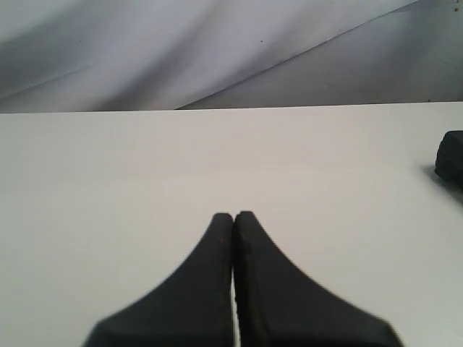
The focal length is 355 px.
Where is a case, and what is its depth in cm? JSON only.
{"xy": [452, 156], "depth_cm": 44.5}
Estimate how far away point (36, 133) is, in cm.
60.1
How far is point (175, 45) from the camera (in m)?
0.874
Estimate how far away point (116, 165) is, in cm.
51.4
